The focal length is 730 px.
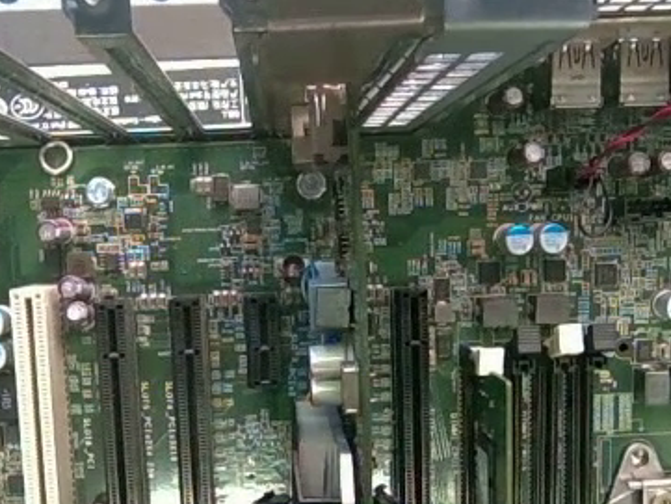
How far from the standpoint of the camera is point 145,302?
7.95 inches

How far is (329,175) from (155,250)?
0.053m

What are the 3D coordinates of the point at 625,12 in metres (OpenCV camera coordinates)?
(0.066, -0.054, 0.174)

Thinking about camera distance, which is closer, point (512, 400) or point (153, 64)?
point (153, 64)

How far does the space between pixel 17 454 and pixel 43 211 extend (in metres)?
0.070

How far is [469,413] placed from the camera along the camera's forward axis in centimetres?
21.1

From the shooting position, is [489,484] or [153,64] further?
[489,484]

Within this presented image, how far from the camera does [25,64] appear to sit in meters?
0.113

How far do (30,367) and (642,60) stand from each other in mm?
178

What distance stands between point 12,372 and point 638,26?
0.606 feet

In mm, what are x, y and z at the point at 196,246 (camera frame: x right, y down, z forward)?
(-39, -1, 203)

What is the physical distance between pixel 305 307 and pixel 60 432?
7.6 centimetres

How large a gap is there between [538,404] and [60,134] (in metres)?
0.152

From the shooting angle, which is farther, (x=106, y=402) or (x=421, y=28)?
(x=106, y=402)

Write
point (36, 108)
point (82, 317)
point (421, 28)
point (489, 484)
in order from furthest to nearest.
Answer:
point (489, 484)
point (82, 317)
point (36, 108)
point (421, 28)

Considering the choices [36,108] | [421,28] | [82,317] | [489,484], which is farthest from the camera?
[489,484]

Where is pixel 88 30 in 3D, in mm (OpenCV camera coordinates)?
(-32, -29, 96)

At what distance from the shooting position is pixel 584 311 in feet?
0.699

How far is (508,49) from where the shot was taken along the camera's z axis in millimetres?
109

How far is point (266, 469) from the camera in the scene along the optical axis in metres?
0.206

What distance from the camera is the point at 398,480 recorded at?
20.8 cm

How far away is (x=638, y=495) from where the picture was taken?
21.5 centimetres

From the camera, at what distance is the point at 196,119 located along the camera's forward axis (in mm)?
179
